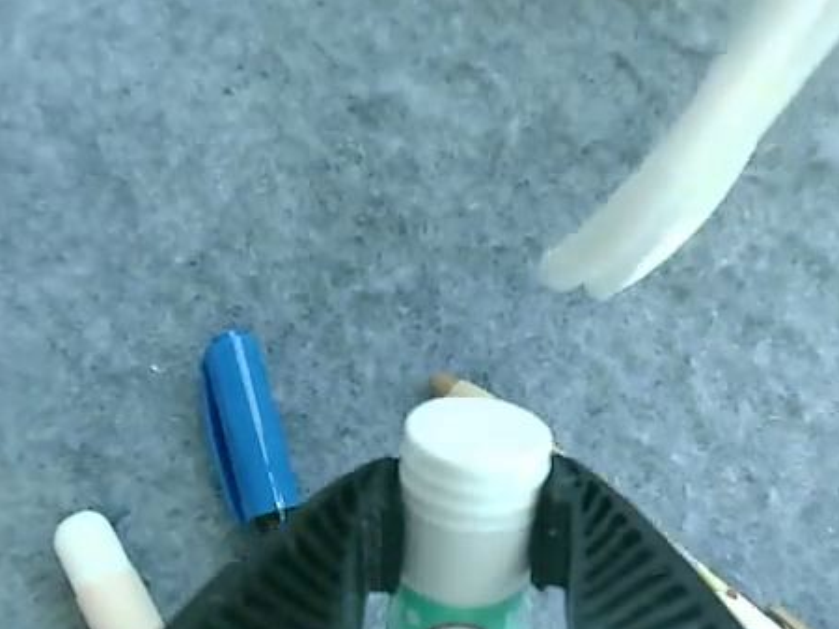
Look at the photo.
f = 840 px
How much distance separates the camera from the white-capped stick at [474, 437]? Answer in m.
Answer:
0.116 m
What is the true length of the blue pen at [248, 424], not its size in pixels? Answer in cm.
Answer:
4.0 cm
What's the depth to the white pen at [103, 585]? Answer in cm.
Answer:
16.7 cm
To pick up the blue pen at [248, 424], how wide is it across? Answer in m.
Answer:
0.016 m
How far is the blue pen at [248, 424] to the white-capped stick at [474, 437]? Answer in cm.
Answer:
7.8 cm
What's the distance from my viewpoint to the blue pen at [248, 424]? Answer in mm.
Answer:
176 mm
